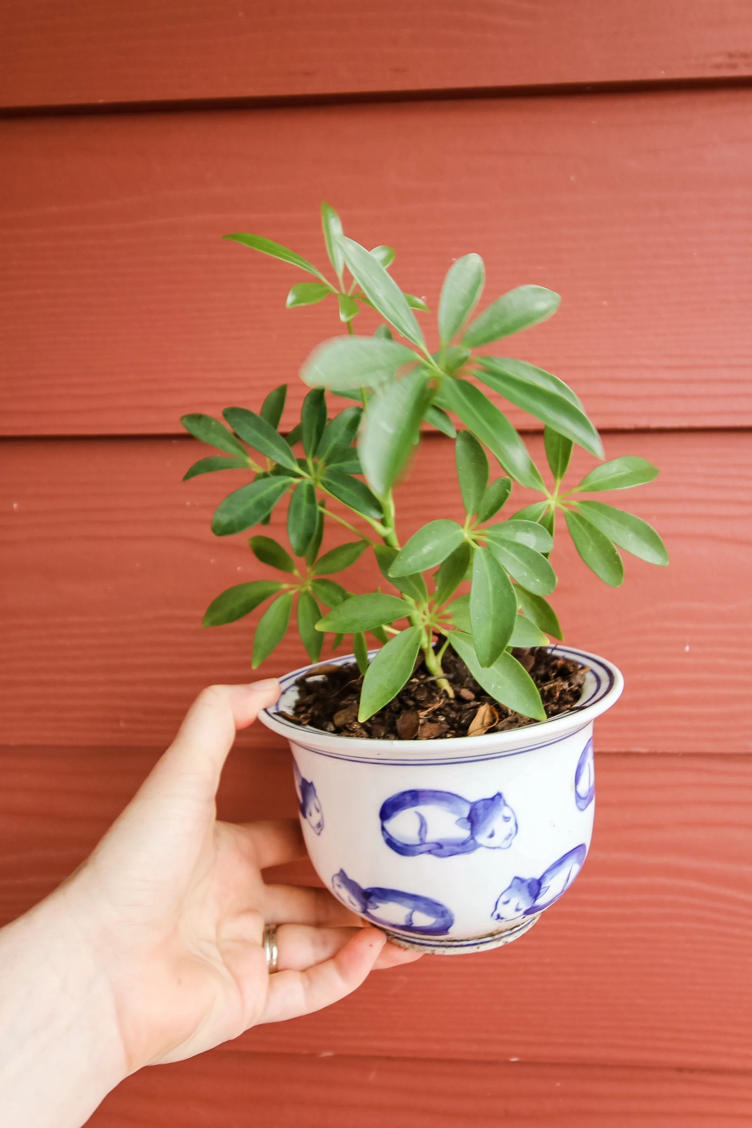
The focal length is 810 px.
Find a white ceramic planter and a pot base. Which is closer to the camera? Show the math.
White ceramic planter: at (450, 819), depth ≈ 31.8 cm
Pot base: at (461, 942), depth ≈ 35.8 cm
Depths: 31.8 < 35.8
Closer to the camera: white ceramic planter
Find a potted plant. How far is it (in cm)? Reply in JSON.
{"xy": [441, 610], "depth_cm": 32.4}
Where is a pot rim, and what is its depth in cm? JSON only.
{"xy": [454, 748], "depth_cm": 29.9}
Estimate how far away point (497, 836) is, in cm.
32.2
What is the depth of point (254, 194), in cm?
43.3
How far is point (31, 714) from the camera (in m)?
0.47
